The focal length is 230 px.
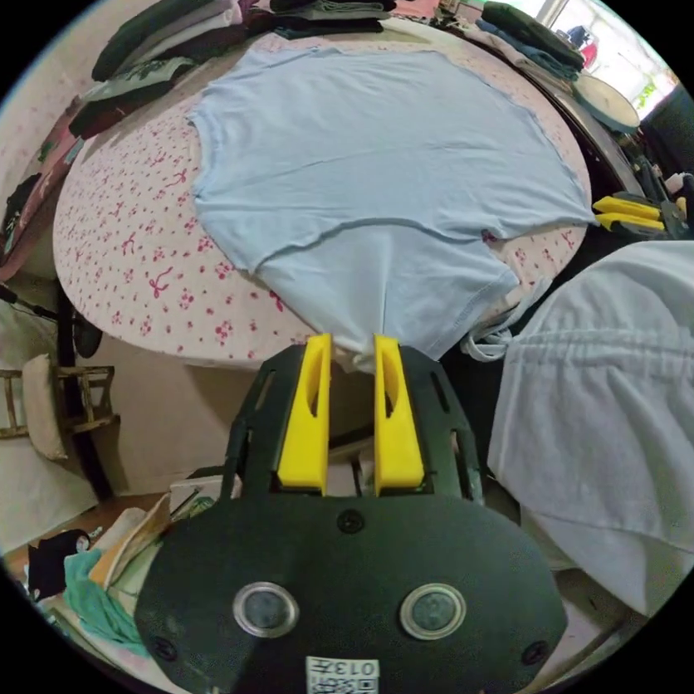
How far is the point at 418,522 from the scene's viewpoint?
0.045 metres

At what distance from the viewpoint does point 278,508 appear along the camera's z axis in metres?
0.049

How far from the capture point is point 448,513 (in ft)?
0.151

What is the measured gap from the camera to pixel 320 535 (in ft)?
0.144

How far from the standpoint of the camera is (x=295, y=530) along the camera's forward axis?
0.146ft

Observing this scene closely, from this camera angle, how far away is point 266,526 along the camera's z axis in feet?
0.147

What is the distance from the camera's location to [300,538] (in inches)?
1.69

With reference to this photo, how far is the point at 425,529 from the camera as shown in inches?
1.72

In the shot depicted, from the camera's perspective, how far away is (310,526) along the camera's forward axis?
4.5 cm
